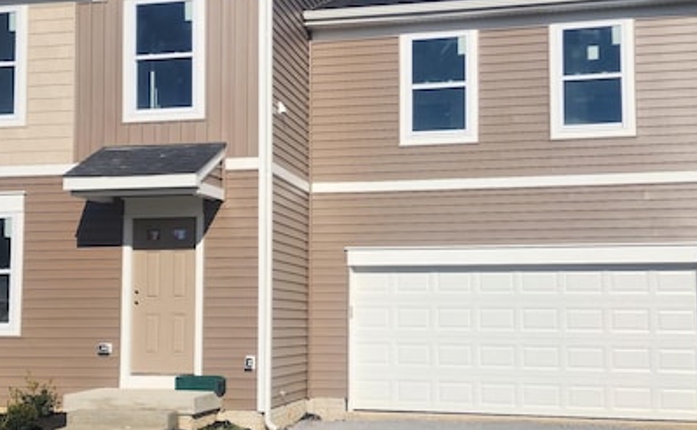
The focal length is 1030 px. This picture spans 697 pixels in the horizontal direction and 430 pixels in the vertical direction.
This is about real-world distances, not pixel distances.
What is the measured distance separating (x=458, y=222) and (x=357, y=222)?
4.63 feet

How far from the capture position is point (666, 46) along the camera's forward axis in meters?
13.6

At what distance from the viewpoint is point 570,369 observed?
538 inches

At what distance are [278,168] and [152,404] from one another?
3339 mm

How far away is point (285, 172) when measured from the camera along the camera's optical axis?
13.2m

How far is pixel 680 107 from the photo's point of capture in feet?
44.3

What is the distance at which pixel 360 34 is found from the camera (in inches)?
571

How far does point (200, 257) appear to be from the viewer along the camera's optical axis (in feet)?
41.0

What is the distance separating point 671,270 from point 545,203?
180 centimetres

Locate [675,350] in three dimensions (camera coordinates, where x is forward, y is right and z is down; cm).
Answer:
(1336, 417, 172)

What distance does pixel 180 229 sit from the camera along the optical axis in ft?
41.6

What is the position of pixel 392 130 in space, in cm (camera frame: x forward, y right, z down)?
(1433, 61, -119)

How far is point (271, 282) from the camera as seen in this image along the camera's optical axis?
12.4m

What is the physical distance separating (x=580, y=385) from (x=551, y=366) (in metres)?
0.44

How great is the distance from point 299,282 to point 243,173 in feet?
6.80

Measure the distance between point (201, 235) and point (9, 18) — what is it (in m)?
4.07

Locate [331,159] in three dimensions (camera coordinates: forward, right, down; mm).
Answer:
(14526, -249, -782)

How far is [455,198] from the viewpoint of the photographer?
1408 centimetres
